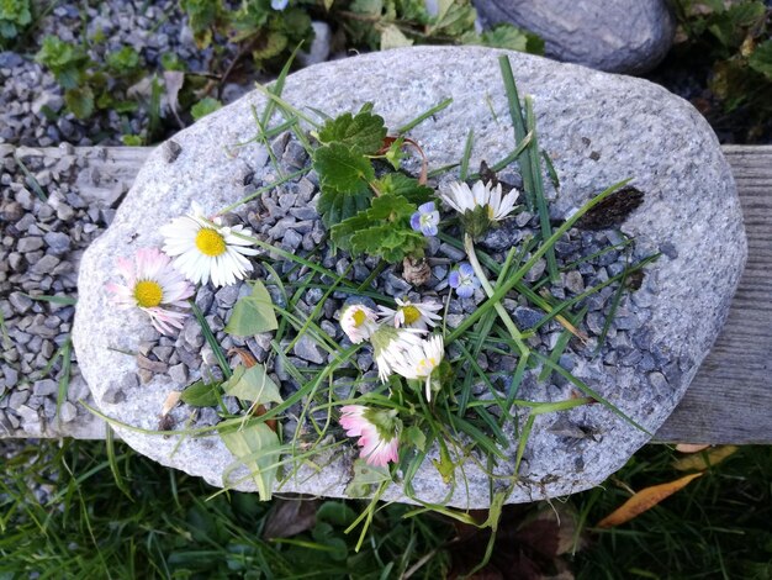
- viewer distance to the smooth granite rock near (x=582, y=161): 0.311 m
- the dry brown leaf near (x=645, y=501) range from camera: 0.393 m
- the daisy flower near (x=207, y=248) depth (from camera): 0.306 m
- viewer distance to the flower stem near (x=491, y=293): 0.296 m
- range to pixel (x=85, y=322): 0.326 m
- pixel (x=486, y=435) depth estimate: 0.301 m
- closest between pixel (x=585, y=241) and pixel (x=260, y=70): pixel (x=585, y=241)
